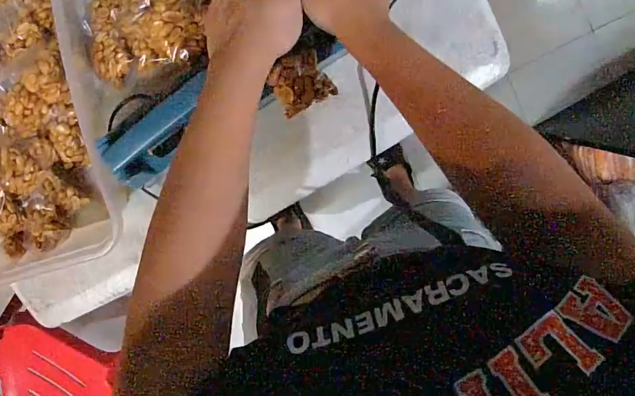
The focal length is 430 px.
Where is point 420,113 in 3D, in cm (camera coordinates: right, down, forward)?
(7.0, -5.7, 27.9)

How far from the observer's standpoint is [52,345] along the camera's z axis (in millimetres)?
913

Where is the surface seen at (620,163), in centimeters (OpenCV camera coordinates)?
(74.9, -8.2, 85.2)

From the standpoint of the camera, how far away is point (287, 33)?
0.993 feet

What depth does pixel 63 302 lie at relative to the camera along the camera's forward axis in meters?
0.49

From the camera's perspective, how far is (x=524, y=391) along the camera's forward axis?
0.13 metres

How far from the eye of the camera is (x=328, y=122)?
0.45 meters

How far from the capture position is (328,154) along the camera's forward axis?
0.47 m

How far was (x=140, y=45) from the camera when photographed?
0.40 metres

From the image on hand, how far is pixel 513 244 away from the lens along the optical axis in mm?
252

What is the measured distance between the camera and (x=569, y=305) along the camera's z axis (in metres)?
0.15
